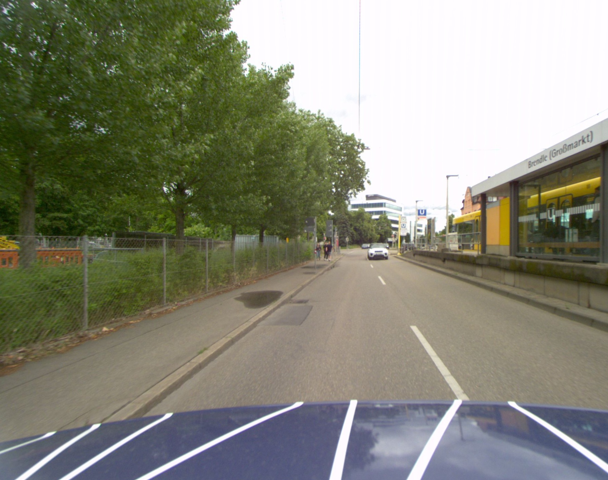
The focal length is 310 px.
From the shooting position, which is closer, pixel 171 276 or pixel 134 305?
pixel 134 305

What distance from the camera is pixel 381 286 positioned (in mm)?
11702

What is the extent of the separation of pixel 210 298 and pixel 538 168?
9.54 m

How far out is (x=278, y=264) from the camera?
55.8 ft

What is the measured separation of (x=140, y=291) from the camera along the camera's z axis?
277 inches

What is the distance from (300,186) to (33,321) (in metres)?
12.9

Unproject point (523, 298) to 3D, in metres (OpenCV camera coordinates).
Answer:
(5.87, 1.55, 7.32)

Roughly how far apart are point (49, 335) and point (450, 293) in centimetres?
940

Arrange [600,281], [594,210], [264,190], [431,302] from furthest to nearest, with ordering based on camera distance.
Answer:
[264,190]
[431,302]
[594,210]
[600,281]

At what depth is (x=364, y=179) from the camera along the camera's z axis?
46.8 metres

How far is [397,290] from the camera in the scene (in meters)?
10.4

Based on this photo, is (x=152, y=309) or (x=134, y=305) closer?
(x=134, y=305)

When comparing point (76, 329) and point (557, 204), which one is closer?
point (76, 329)

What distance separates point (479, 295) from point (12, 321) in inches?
398

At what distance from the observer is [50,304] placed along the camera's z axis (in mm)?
5404

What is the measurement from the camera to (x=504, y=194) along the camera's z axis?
994cm

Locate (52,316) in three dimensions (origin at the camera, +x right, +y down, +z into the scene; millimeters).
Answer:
(-3641, 1149, 5251)

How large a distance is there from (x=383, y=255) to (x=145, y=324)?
25.1m

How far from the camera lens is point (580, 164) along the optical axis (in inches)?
230

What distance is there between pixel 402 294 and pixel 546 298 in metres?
4.10

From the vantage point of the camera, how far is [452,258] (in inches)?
541

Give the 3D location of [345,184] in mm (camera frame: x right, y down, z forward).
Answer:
(6480, -8122, 44882)

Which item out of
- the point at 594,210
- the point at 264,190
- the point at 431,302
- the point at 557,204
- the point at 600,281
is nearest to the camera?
the point at 600,281
